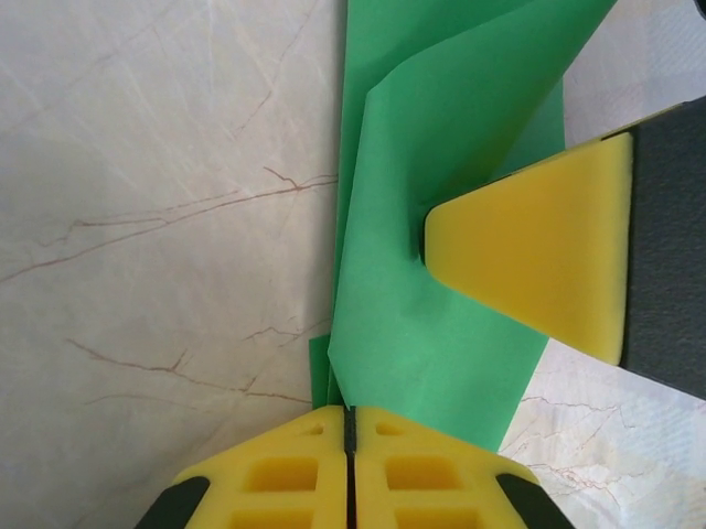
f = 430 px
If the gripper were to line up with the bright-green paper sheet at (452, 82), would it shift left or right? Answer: Right.
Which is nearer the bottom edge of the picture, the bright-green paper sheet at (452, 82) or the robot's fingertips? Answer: The robot's fingertips are nearer the bottom of the picture than the bright-green paper sheet at (452, 82).
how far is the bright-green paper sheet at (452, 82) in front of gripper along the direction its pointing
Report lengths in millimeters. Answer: That'd be 37mm.
